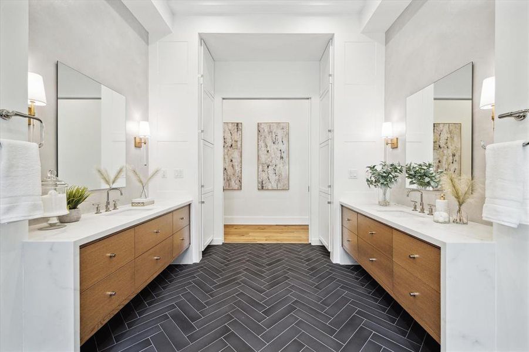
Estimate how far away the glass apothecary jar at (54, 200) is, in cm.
148.2
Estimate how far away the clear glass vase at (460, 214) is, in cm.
171.3
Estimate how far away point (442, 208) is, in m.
1.786
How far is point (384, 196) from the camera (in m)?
2.697
